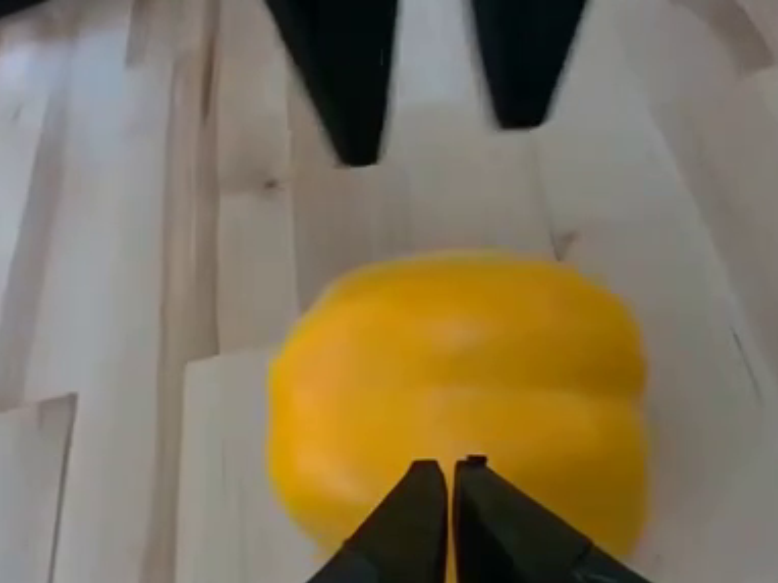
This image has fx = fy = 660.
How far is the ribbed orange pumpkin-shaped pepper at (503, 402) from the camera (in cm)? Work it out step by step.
Physical size ≈ 7.5 cm
Opposite edges: (272, 399), (639, 404)
Apparent size = √((639 − 272)² + (404 − 399)²) = 367 px
Distance = focal length × physical size / apparent size = 660 × 7.5 / 367 = 13.5 cm
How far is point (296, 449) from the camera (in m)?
0.132
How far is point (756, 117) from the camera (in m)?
0.215
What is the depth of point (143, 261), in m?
0.263
